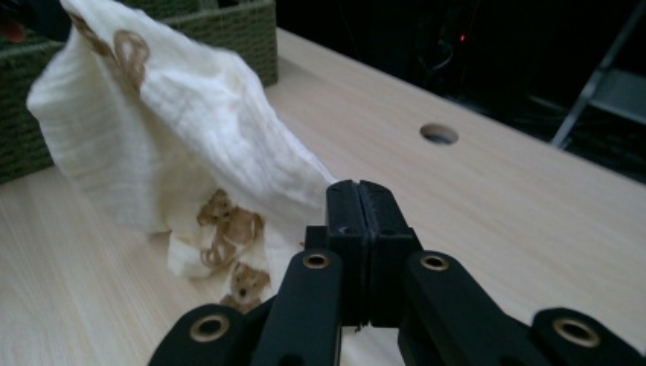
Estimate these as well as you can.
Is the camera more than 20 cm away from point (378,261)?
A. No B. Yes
A.
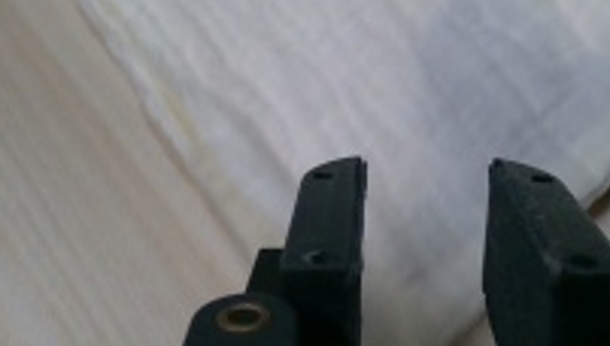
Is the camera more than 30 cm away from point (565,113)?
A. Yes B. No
B.
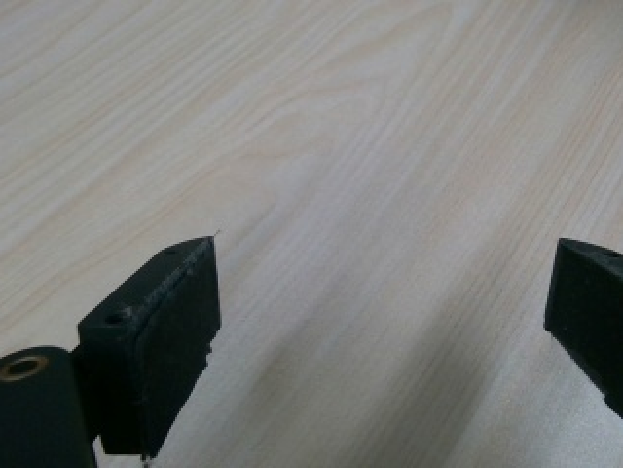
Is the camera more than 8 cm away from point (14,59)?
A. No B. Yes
B.
